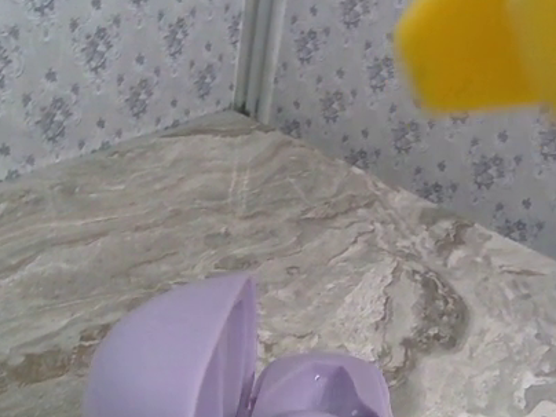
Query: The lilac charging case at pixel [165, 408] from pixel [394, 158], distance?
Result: Roughly 0.702 m in a straight line.
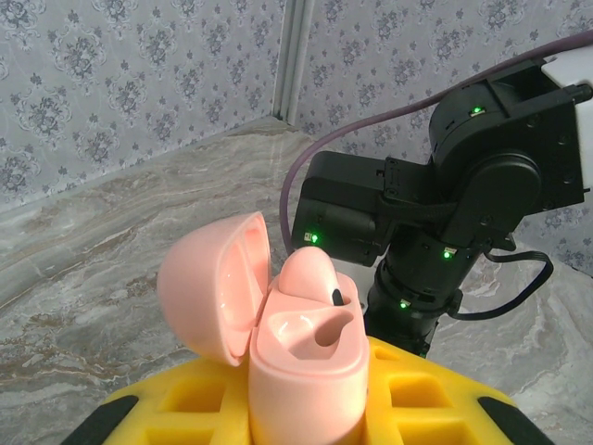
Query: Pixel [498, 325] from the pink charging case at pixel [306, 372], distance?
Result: Roughly 0.480 m in a straight line.
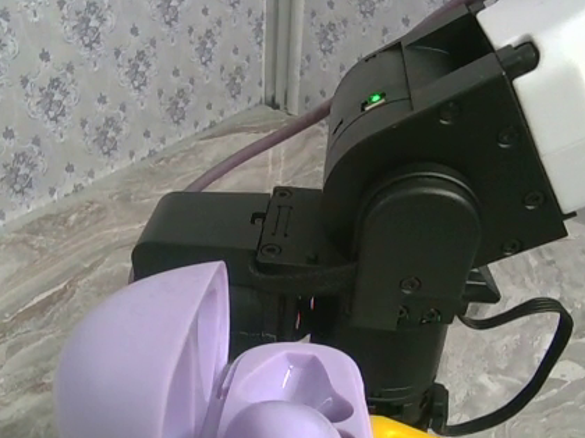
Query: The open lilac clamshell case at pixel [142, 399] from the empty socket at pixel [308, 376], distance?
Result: Roughly 0.028 m in a straight line.
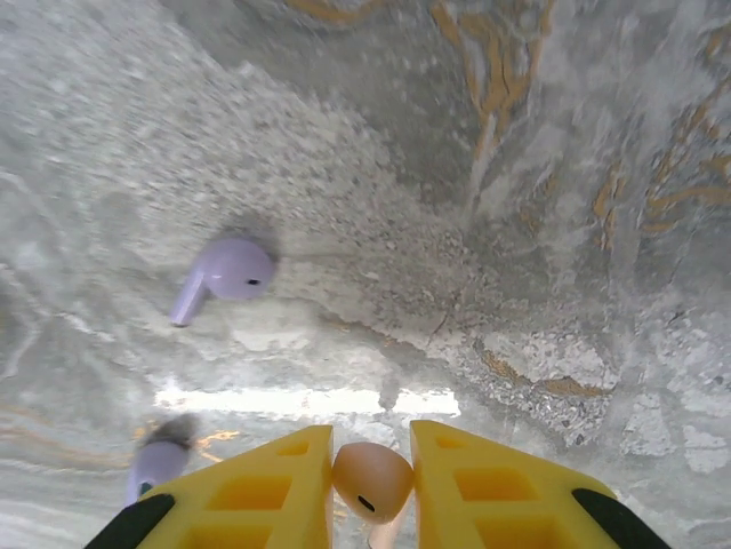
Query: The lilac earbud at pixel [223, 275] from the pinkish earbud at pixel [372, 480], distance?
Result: Roughly 0.058 m in a straight line.
